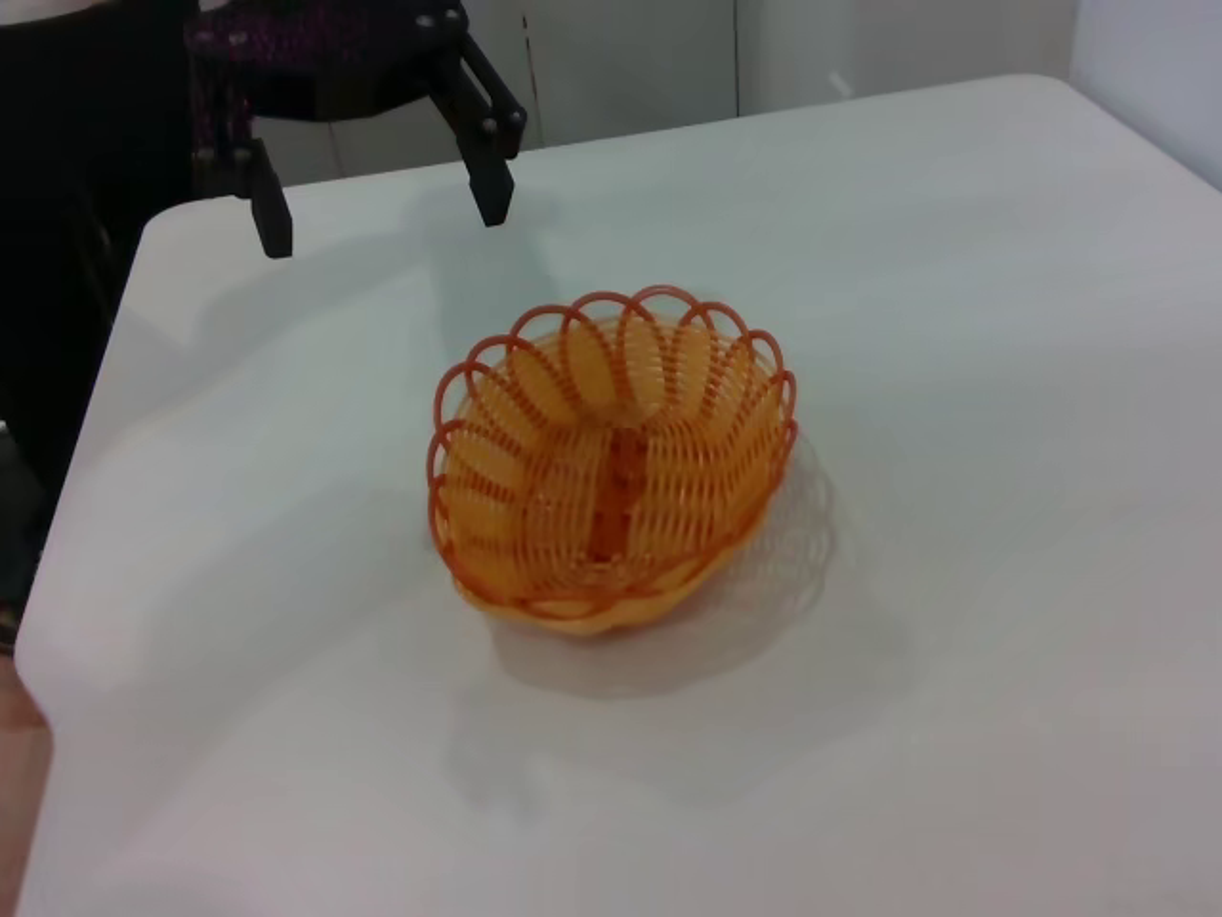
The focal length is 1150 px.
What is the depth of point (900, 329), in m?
0.561
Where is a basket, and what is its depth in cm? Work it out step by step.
Position in the image: (608, 459)
Endpoints: (428, 461), (785, 461)
Apparent size = 785 − 428 = 357 px
Actual size ≈ 15.5 cm
Distance = focal length × actual size ÷ apparent size = 1150 × 15.5 ÷ 357 = 49.9 cm
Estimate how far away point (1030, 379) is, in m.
0.522
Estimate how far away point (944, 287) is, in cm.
58.9
